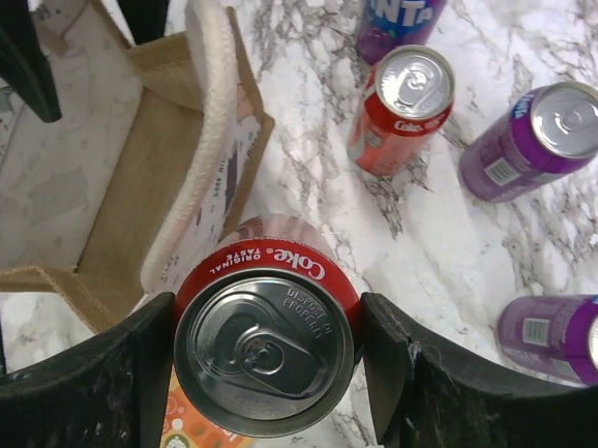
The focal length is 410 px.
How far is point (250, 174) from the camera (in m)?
0.380
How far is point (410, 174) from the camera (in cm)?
38.4
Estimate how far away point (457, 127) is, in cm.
38.8
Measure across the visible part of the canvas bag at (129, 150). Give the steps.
True size ≈ 17.6 cm
Opposite edges: (79, 314), (165, 37)
Apparent size = √((165 − 79)² + (314 − 37)²) = 290 px
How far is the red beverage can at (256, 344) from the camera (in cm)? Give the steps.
True size ≈ 6.1 cm
Opposite edges: (195, 406), (336, 265)
Apparent size = √((336 − 195)² + (406 − 265)²) = 199 px
Depth = focal length × true size / apparent size = 410 × 6.1 / 199 = 12.6 cm
